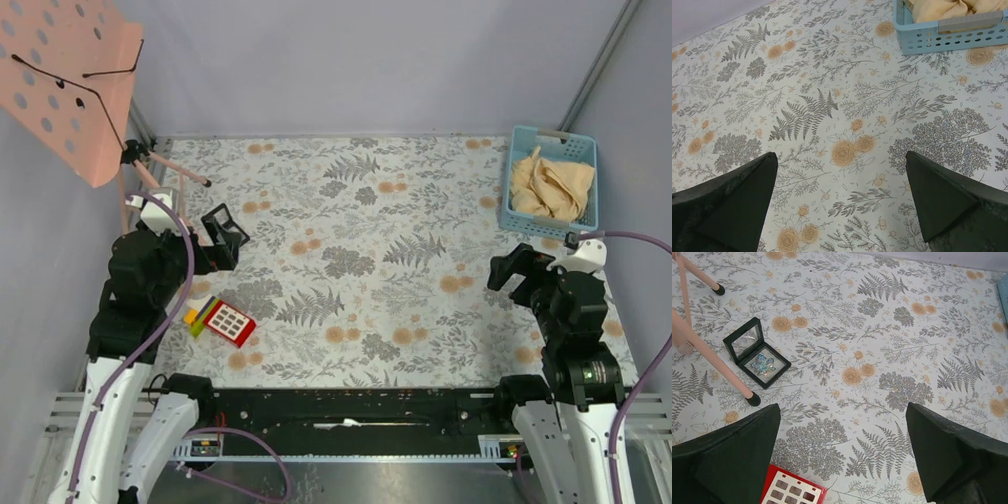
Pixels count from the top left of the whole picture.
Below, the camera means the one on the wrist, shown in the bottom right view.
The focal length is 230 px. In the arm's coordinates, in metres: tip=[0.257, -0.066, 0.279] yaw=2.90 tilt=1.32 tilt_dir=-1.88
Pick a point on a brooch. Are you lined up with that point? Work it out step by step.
Brooch: at (763, 363)
Where the gripper would land, going straight down: (803, 456)
Offset right in the image: about -0.090 m
Offset up in the image: about 0.160 m
Image right, in the arm's axes = (cos(yaw), sin(yaw)) = (cos(2.90), sin(2.90)) = (-0.971, 0.239)
Image up, in the arm's axes = (-sin(yaw), cos(yaw)) = (-0.239, -0.971)
Move = offset right * image right + offset up * image up = -0.090 * (-0.971, 0.239) + 0.160 * (-0.239, -0.971) = (0.049, -0.177) m
New position = tip + move = (0.257, -0.066) + (0.049, -0.177) = (0.306, -0.243) m
Length of the move = sqrt(0.049^2 + (-0.177)^2) = 0.184 m
Lined up (within 0.02 m)? 0.184 >= 0.02, so no
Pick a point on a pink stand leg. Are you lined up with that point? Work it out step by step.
Pink stand leg: at (702, 347)
Where the gripper would land, going straight down: (803, 456)
Offset right in the image: about -0.145 m
Offset up in the image: about 0.105 m
Image right, in the arm's axes = (cos(yaw), sin(yaw)) = (cos(2.90), sin(2.90)) = (-0.971, 0.239)
Image up, in the arm's axes = (-sin(yaw), cos(yaw)) = (-0.239, -0.971)
Move = offset right * image right + offset up * image up = -0.145 * (-0.971, 0.239) + 0.105 * (-0.239, -0.971) = (0.116, -0.137) m
New position = tip + move = (0.257, -0.066) + (0.116, -0.137) = (0.373, -0.203) m
Length of the move = sqrt(0.116^2 + (-0.137)^2) = 0.180 m
Lined up (within 0.02 m)? 0.180 >= 0.02, so no
